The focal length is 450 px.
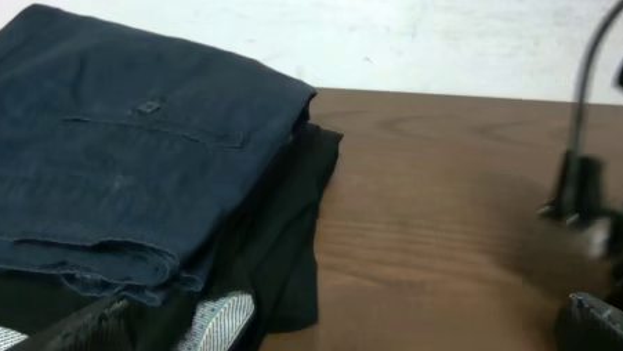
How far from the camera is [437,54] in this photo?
0.557 meters

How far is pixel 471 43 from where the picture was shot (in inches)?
21.44

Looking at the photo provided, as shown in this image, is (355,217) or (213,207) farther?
(355,217)

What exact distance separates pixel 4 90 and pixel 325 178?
235mm

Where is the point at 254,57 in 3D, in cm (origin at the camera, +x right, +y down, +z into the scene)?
(-7.2, -15.4, 58.7)

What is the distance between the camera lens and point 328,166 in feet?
1.276

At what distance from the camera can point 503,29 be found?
0.531 m

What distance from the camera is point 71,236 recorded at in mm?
229

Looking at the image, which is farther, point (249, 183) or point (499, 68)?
point (499, 68)

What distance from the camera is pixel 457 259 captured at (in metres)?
0.340

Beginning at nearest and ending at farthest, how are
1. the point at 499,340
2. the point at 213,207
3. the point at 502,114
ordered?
the point at 213,207, the point at 499,340, the point at 502,114

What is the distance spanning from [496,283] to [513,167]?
0.169 meters

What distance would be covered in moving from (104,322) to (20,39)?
1.089 ft

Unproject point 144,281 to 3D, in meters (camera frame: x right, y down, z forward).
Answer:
(-0.082, 0.052, 0.229)

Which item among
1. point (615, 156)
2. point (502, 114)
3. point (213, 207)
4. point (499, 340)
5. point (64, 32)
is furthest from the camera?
point (502, 114)

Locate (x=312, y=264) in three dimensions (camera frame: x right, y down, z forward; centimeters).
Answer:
(0.2, 6.3, 32.1)

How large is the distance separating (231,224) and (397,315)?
12.6cm

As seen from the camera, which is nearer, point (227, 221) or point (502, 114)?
point (227, 221)

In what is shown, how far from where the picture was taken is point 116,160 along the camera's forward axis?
0.267 meters

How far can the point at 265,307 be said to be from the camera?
275 mm

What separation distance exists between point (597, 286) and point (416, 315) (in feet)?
0.466

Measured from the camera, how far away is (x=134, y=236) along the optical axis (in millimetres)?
227

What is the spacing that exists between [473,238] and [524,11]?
32.2cm
